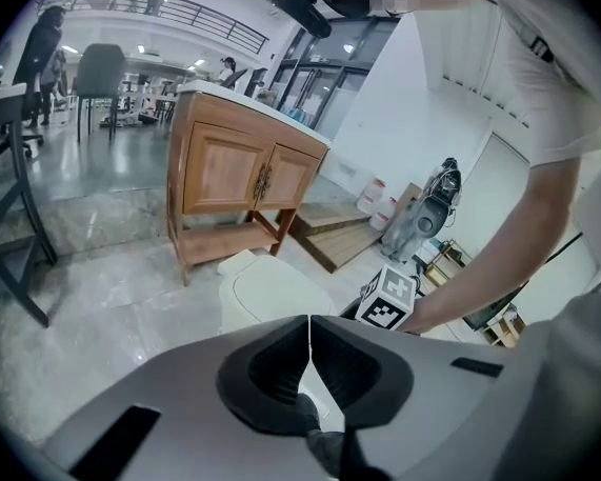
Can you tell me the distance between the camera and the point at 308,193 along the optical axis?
177.8 cm

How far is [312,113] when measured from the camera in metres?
3.25

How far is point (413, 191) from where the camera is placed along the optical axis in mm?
2059

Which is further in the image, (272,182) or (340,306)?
(340,306)

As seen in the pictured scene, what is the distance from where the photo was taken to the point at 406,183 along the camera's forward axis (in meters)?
2.17

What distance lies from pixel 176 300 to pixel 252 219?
0.73m

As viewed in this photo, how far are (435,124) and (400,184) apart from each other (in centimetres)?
116.7

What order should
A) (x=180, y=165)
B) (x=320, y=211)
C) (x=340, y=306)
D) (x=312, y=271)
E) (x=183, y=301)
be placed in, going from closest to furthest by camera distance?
(x=180, y=165) < (x=183, y=301) < (x=340, y=306) < (x=312, y=271) < (x=320, y=211)

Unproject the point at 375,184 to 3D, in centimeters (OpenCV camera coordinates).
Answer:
(114.7, -86.6, 224.0)

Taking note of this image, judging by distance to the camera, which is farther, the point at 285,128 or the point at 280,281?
the point at 285,128

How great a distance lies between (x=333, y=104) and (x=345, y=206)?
275.4 centimetres

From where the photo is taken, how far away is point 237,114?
1.170 feet

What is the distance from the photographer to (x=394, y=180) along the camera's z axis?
2280 mm

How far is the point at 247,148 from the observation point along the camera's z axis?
458 mm

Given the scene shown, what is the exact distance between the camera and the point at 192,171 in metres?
0.39

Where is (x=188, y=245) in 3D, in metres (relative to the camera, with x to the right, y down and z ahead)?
(-0.522, 0.024, 0.668)

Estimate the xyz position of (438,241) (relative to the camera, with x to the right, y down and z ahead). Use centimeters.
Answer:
(221.8, 1.8, 207.3)

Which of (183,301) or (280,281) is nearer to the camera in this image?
(280,281)

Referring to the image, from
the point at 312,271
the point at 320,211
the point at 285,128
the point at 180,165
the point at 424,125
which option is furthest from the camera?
the point at 424,125

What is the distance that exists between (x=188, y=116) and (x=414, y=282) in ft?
1.97

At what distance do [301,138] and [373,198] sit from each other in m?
2.04

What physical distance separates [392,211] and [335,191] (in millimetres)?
923

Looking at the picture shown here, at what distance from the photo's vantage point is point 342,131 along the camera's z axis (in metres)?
2.63
